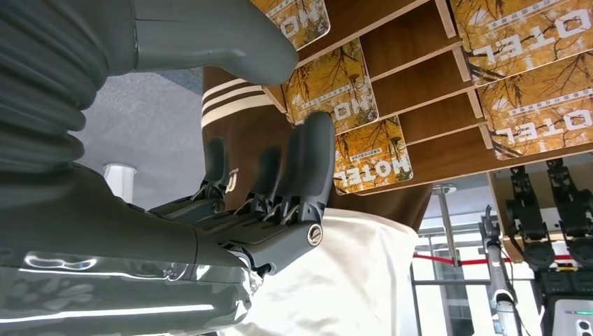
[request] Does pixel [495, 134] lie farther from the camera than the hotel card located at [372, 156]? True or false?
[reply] False.
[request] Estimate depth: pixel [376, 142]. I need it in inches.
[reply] The distance between the lens and pixel [376, 142] is 7.0 in.
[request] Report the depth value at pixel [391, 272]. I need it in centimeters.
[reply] Seen from the camera, pixel [391, 272] lies at a depth of 43.0 cm.
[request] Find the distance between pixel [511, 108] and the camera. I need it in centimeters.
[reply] From where the picture was taken, pixel [511, 108] is about 14.0 cm away.
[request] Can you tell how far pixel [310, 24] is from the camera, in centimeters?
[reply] Measured from the camera, pixel [310, 24] is 11.9 cm away.
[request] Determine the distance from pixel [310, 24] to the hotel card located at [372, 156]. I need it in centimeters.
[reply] Going straight from pixel [310, 24] to the hotel card located at [372, 156] covers 8.8 cm.
